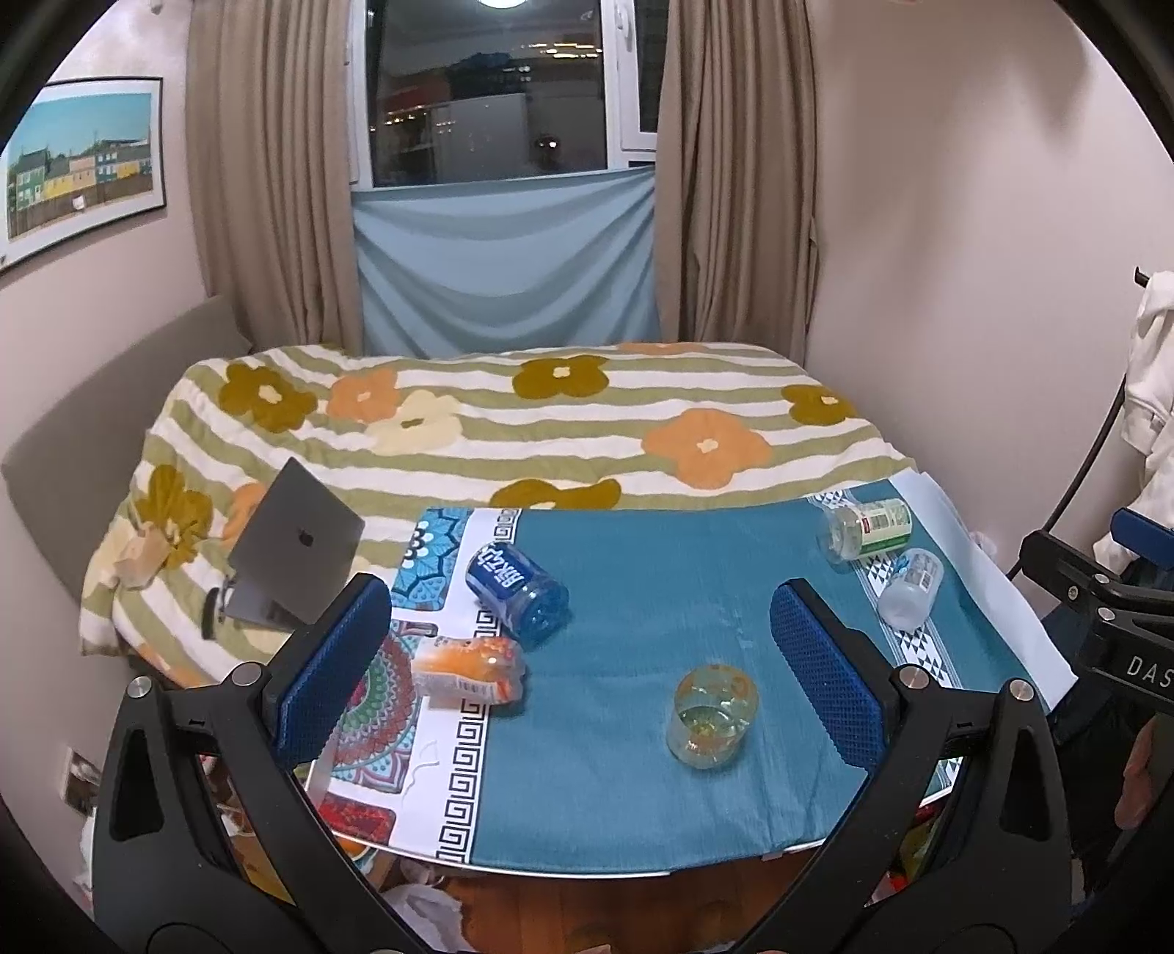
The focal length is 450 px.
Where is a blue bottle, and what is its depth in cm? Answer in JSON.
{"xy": [518, 595], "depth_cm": 36.8}
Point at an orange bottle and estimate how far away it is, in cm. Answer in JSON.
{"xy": [470, 668], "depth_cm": 31.0}
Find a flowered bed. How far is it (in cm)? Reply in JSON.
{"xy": [514, 434], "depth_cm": 100.2}
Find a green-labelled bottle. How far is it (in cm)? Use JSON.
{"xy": [870, 529], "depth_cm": 40.9}
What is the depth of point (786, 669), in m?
0.344
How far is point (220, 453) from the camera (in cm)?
81.3
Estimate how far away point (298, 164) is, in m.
0.978
